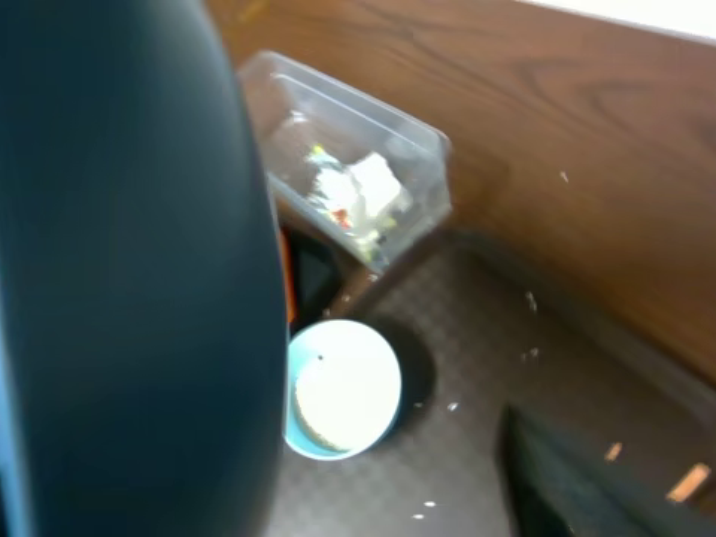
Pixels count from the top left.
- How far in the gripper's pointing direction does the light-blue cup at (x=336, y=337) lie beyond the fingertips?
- That'd be 31.1 centimetres.
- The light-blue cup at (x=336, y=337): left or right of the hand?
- Confirmed: right.
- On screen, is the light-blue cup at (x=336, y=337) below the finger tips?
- No.
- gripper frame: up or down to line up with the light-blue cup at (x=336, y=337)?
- You'd move down.
